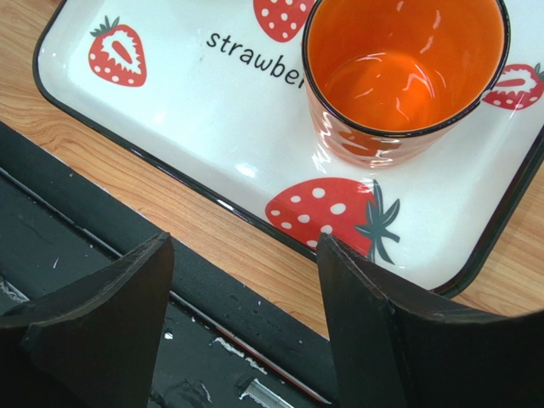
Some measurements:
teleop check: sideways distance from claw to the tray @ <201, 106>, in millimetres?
left by 33 millimetres

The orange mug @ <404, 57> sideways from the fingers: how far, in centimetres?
right by 10.3 centimetres

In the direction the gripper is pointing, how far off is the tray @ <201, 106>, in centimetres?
14.6 centimetres

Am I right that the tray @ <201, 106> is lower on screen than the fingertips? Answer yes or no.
no

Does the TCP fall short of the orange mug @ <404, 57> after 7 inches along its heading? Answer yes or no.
no

